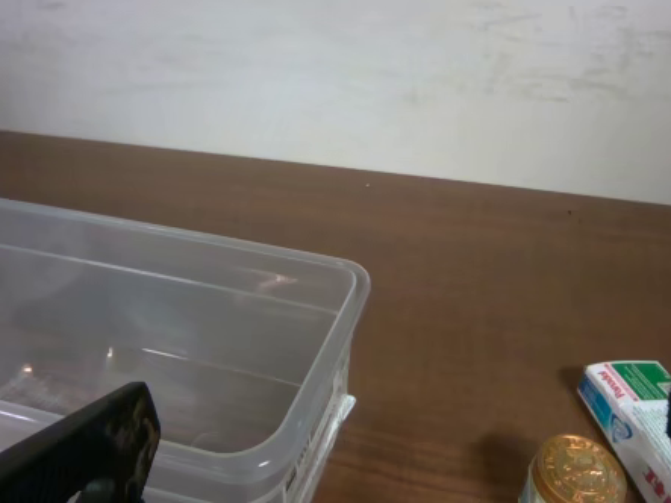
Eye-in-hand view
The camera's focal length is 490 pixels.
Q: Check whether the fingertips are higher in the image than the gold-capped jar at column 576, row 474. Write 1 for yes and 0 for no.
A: 1
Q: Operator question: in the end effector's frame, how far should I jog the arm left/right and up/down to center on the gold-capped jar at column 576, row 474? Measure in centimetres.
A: Right by 8.2 centimetres, then down by 12.1 centimetres
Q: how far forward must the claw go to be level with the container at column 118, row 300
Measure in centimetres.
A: 19.8 centimetres
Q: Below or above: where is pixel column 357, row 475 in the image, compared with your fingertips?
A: Below
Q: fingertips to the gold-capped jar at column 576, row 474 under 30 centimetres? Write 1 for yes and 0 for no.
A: 1
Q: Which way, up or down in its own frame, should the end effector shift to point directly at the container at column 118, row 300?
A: Down
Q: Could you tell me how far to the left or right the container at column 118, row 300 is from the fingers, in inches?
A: Left by 7.1 inches
